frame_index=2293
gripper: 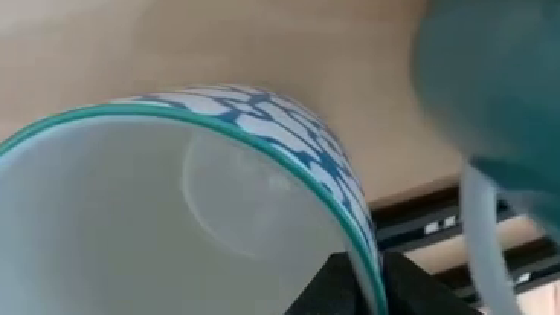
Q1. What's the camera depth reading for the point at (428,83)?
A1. 178mm

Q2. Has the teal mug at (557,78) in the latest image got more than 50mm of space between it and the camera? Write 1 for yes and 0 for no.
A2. 1

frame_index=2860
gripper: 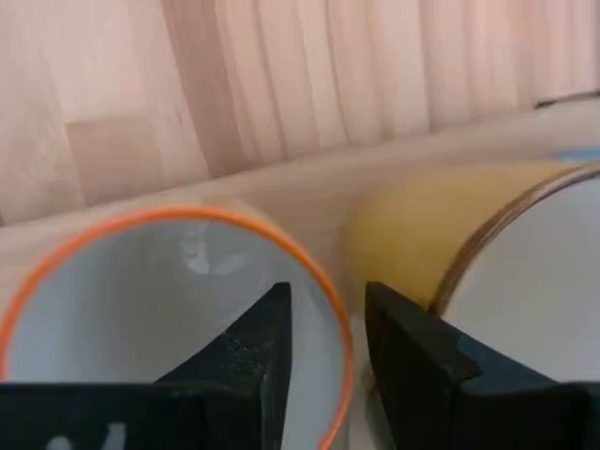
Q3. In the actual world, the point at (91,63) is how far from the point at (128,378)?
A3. 166mm

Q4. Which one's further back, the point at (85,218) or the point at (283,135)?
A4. the point at (283,135)

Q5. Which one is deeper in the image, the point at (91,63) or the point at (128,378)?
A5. the point at (91,63)

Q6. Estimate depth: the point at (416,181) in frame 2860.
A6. 191mm

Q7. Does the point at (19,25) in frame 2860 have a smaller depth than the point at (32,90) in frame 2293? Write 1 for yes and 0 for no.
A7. 0

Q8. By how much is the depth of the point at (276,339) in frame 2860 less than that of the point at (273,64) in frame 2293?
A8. 116mm

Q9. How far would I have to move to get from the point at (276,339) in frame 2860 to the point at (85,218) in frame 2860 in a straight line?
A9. 153mm

